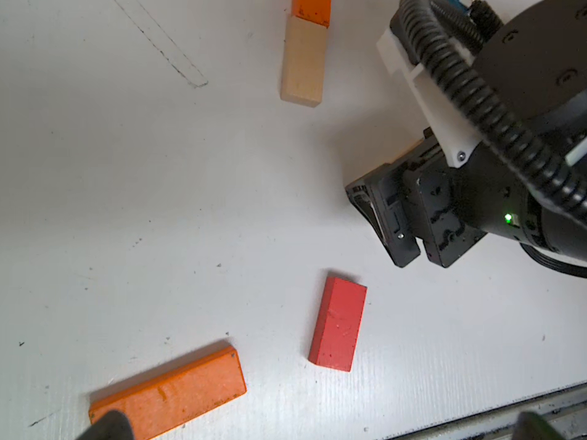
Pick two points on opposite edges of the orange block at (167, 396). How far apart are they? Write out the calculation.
True span ≈ 3.1 cm
Endpoints: (159, 376), (179, 425)
Span in the image = √((179 - 159)² + (425 - 376)²) = 53 px
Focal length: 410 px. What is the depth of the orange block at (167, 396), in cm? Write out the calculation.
Depth = focal length × true span / span in the image = 410 × 3.1 / 53 = 24.0 cm
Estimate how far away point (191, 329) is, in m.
0.27
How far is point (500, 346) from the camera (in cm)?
37.9
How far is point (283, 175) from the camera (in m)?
0.31
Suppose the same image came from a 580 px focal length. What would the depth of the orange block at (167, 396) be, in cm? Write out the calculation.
Depth = focal length × true span / span in the image = 580 × 3.1 / 53 = 33.9 cm
